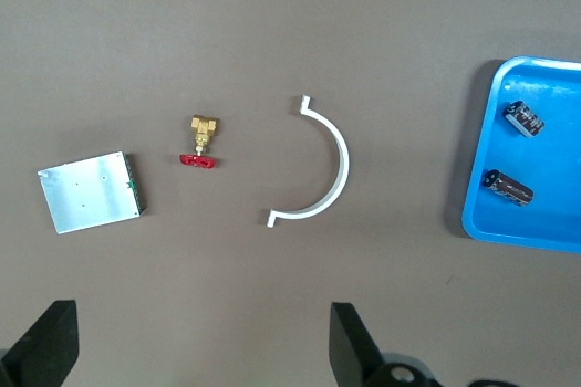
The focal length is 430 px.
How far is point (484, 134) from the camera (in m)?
0.59
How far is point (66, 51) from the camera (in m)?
0.62
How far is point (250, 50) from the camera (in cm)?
61.4
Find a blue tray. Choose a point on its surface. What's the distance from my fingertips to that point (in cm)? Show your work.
Where the fingertips would meet: at (203, 325), depth ≈ 16.4 cm
Blue tray: at (542, 161), depth ≈ 62.4 cm
Ahead = object depth - fingertip depth = 62.4 - 16.4 = 46.0 cm
Right of the fingertips ≈ 46.9 cm
Down from the fingertips ≈ -6.5 cm
Distance = √(ahead² + right² + down²) = √(46.0² + 46.9² + (-6.5)²) = 66.0 cm
